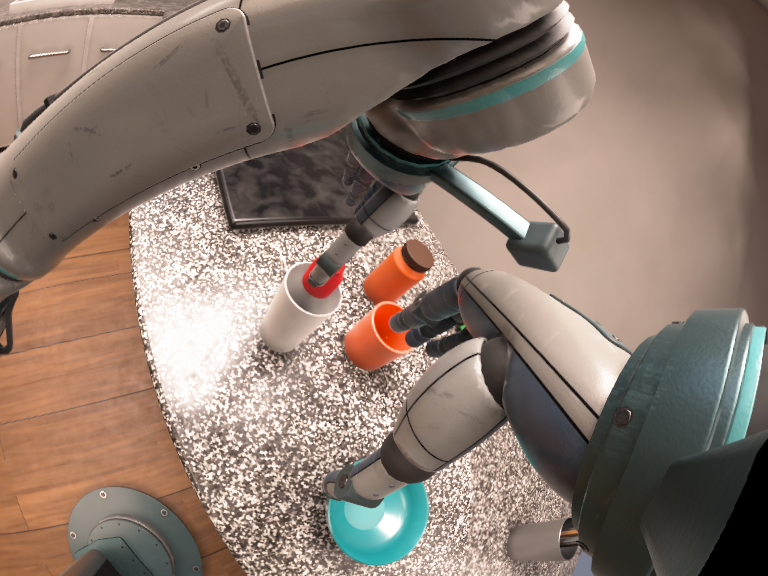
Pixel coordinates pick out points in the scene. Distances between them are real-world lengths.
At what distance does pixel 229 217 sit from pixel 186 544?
1144 millimetres

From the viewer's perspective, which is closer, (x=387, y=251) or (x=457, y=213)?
(x=387, y=251)

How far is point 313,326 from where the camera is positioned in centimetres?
36.2

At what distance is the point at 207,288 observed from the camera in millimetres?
405

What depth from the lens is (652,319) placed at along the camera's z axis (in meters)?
0.700

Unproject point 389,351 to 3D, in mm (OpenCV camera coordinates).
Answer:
(8, 94, 436)

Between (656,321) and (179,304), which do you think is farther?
(656,321)

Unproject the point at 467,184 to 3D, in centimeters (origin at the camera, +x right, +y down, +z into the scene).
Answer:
(4.1, -5.1, 13.6)

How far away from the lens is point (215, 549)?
2.283 feet

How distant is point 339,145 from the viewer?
81.0cm

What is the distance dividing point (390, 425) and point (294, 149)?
0.657 metres

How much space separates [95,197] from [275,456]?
37.9cm

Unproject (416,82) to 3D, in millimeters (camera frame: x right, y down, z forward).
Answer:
(9, -60, 73)

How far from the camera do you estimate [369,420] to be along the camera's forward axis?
0.454m

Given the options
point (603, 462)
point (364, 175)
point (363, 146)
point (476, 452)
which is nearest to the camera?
point (603, 462)

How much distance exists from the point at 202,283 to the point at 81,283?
1.172 metres

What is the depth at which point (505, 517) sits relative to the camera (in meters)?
0.483

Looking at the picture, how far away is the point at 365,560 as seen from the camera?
271mm

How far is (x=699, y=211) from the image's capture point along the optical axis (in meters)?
0.533

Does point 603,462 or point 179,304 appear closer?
point 603,462

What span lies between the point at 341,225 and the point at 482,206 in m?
0.563

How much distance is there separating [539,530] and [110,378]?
4.801 ft

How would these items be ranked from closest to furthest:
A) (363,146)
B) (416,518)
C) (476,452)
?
(363,146) → (416,518) → (476,452)
